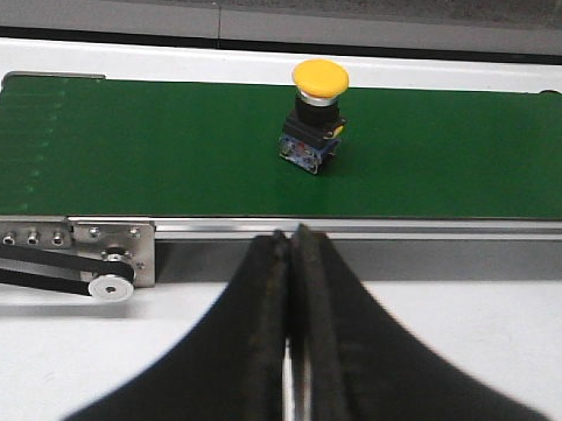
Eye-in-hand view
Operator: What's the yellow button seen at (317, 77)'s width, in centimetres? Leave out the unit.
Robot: 3.6
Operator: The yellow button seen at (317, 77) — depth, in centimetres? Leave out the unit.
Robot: 36.8
